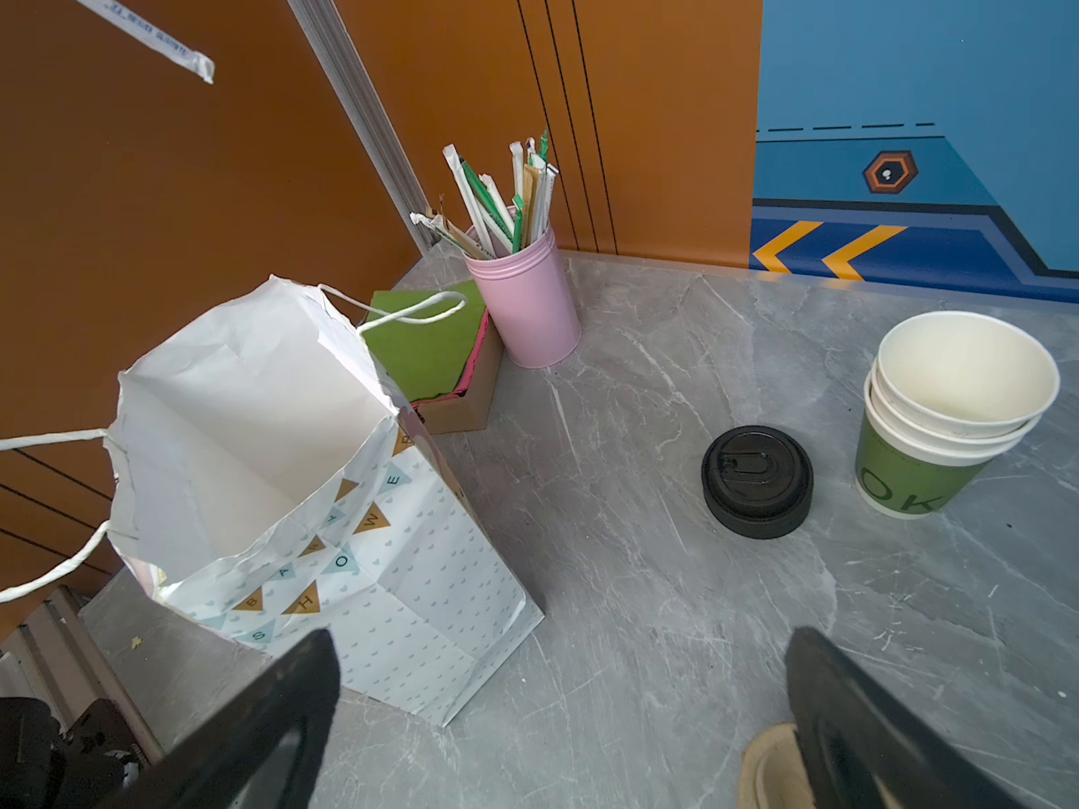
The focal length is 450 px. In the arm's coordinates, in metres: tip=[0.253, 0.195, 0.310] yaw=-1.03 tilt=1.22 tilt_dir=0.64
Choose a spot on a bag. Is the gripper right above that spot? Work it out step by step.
Bag: pixel (290, 520)
Where the gripper would land: (674, 777)
Error right in the image: about -0.122 m
Error up in the image: about 0.064 m
Image right, in the arm's axes = (cos(yaw), sin(yaw)) = (cos(-1.03), sin(-1.03)) = (0.515, -0.857)
Image up, in the arm's axes = (-sin(yaw), cos(yaw)) = (0.857, 0.515)
Move = error right * image right + error up * image up = -0.122 * (0.515, -0.857) + 0.064 * (0.857, 0.515) = (-0.008, 0.138) m
New position = tip + move = (0.253, 0.195) + (-0.008, 0.138) = (0.245, 0.333) m
Length of the move = sqrt((-0.008)^2 + 0.138^2) = 0.138 m
Lined up (within 0.02 m)? 0.138 >= 0.02, so no
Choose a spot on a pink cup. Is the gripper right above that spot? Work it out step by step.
Pink cup: pixel (524, 284)
Where the gripper would land: (674, 777)
Error right in the image: about -0.084 m
Error up in the image: about 0.391 m
Image right, in the arm's axes = (cos(yaw), sin(yaw)) = (cos(-1.03), sin(-1.03)) = (0.515, -0.857)
Image up, in the arm's axes = (-sin(yaw), cos(yaw)) = (0.857, 0.515)
Move = error right * image right + error up * image up = -0.084 * (0.515, -0.857) + 0.391 * (0.857, 0.515) = (0.292, 0.273) m
New position = tip + move = (0.253, 0.195) + (0.292, 0.273) = (0.545, 0.468) m
Length of the move = sqrt(0.292^2 + 0.273^2) = 0.400 m
Lined up (within 0.02 m)? 0.400 >= 0.02, so no
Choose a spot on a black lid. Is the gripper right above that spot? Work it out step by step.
Black lid: pixel (758, 473)
Where the gripper would land: (674, 777)
Error right in the image: about 0.105 m
Error up in the image: about 0.181 m
Image right, in the arm's axes = (cos(yaw), sin(yaw)) = (cos(-1.03), sin(-1.03)) = (0.515, -0.857)
Image up, in the arm's axes = (-sin(yaw), cos(yaw)) = (0.857, 0.515)
Move = error right * image right + error up * image up = 0.105 * (0.515, -0.857) + 0.181 * (0.857, 0.515) = (0.209, 0.003) m
New position = tip + move = (0.253, 0.195) + (0.209, 0.003) = (0.462, 0.198) m
Length of the move = sqrt(0.209^2 + 0.003^2) = 0.209 m
Lined up (within 0.02 m)? 0.209 >= 0.02, so no
